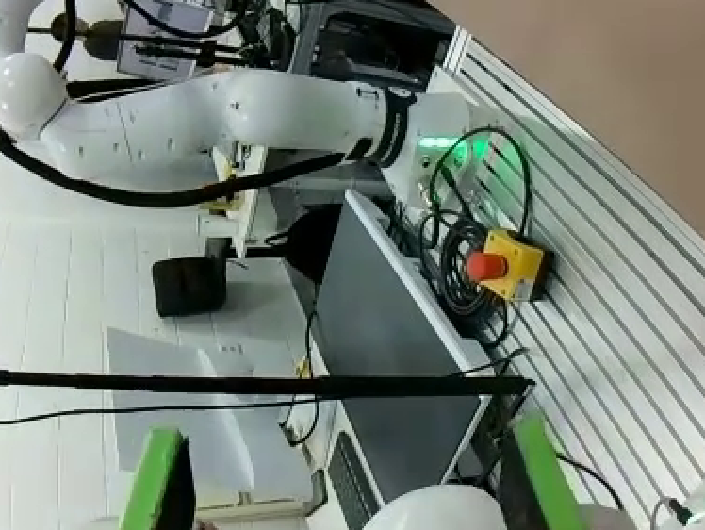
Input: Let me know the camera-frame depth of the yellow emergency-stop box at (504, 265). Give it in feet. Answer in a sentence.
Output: The yellow emergency-stop box at (504, 265) has a depth from the camera of 3 feet.
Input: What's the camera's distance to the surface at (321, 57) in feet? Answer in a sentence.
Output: The depth of the surface at (321, 57) is 7 feet.
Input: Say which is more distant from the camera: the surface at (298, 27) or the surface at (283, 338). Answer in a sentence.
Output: Of the two, the surface at (298, 27) and the surface at (283, 338), the farther is the surface at (283, 338).
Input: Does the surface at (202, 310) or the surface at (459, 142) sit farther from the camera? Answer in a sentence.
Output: Checking the surface at (202, 310) against the surface at (459, 142), the farther from the camera turns out to be the surface at (202, 310).
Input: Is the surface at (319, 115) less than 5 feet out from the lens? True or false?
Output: True.
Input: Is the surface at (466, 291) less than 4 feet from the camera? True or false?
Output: True.
